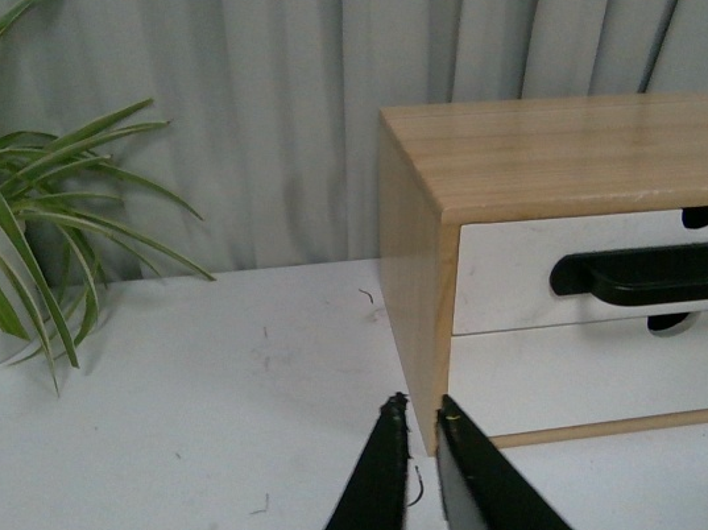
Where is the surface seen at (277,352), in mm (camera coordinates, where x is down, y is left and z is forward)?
(88, 77, 527)

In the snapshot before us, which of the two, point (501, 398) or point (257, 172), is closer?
point (501, 398)

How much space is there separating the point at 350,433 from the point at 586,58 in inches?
18.06

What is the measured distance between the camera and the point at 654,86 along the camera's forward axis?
1.928 ft

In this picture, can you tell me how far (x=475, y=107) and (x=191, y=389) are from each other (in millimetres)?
376

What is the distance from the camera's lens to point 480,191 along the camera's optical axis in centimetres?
31.6

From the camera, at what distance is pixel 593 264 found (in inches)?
12.37

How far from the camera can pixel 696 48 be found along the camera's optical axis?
563 millimetres

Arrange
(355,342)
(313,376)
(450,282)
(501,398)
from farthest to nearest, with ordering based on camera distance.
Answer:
(355,342) → (313,376) → (501,398) → (450,282)

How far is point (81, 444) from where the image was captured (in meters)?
0.43

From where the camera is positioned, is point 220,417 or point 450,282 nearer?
point 450,282

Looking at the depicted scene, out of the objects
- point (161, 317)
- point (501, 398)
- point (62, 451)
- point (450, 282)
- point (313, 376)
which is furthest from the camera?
point (161, 317)

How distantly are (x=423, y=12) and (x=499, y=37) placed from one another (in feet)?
0.28

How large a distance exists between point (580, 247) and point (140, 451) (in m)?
0.36

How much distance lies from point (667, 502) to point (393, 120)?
36.7cm

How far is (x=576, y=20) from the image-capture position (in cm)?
54.2

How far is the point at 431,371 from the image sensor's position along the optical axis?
359 mm

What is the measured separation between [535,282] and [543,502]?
0.886 ft

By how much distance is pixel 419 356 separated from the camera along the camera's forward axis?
39.5 centimetres

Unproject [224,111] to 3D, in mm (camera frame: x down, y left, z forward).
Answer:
(-164, 138, 568)

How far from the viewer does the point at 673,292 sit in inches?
11.93

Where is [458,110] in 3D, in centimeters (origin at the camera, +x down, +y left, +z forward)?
(-14.7, -9.9, 50.3)

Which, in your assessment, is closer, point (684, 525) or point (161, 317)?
point (684, 525)
